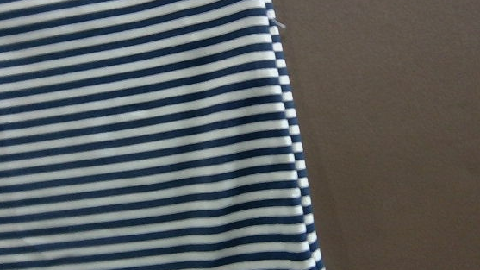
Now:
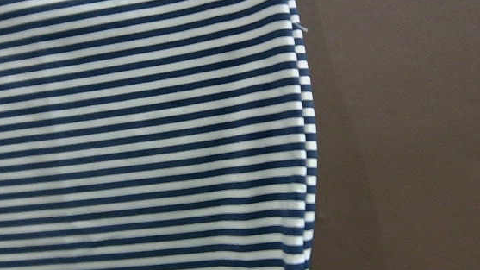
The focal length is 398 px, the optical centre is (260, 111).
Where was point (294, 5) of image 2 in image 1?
[269, 0]
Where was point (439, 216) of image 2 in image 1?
[426, 230]
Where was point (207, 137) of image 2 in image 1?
[171, 145]
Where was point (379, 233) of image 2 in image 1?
[360, 249]
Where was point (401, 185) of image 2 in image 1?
[384, 196]
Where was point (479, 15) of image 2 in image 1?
[467, 11]
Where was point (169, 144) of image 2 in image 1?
[130, 153]
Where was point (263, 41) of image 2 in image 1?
[234, 38]
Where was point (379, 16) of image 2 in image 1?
[360, 13]
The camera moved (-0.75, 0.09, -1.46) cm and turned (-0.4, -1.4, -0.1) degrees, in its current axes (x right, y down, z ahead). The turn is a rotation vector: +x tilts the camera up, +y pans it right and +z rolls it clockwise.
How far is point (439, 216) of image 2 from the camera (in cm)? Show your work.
Match in image 1: (426, 230)
Lens distortion: small
With the camera's turn undone = (426, 230) rotated by (0.4, 1.4, 0.1) degrees = (437, 229)
Parallax in y = 229 - 216 = 13 px
Pixels from centre = 229 - 111 = 118 px
Depth = (focal length * move down - pixels from centre * move ahead) / parallax = (398 * 0.09 - 118 * (-1.46)) / 13 = (35.82 - (-172.28)) / 13 = 208.1 / 13 = 16.0 cm
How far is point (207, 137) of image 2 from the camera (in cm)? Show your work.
Match in image 1: (171, 145)
Lens distortion: small
With the camera's turn undone = (171, 145) rotated by (0.4, 1.4, 0.1) degrees = (181, 142)
Parallax in x = 181 - 207 = -26 px
Pixels from centre = 181 - 260 = -79 px
Depth = (focal length * move right - pixels from centre * move ahead) / parallax = (398 * (-0.75) - (-79) * (-1.46)) / (-26) = (-298.5 - 115.34) / (-26) = -413.84 / (-26) = 15.9 cm
